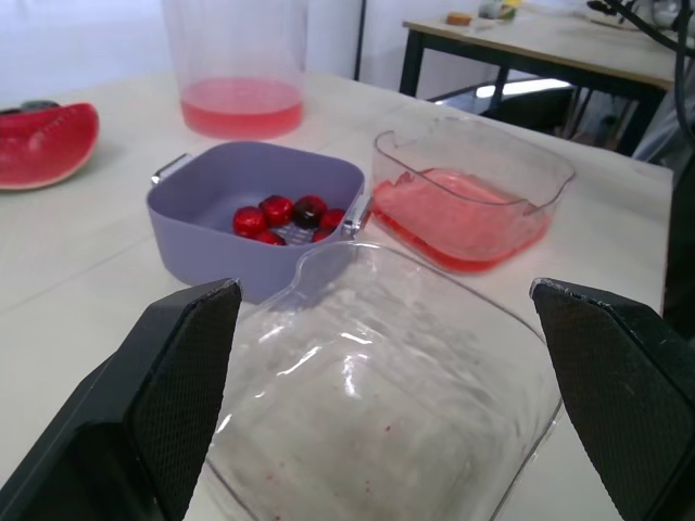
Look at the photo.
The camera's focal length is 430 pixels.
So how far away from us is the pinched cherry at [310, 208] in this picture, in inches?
It's 14.6 inches away.

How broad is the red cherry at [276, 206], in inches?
I'd say 1.0 inches.

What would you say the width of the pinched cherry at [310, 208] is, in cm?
The pinched cherry at [310, 208]: about 2.6 centimeters.

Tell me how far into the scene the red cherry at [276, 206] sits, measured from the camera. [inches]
I'd estimate 14.6 inches.

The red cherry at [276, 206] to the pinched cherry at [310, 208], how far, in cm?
I get 2.9 centimeters.

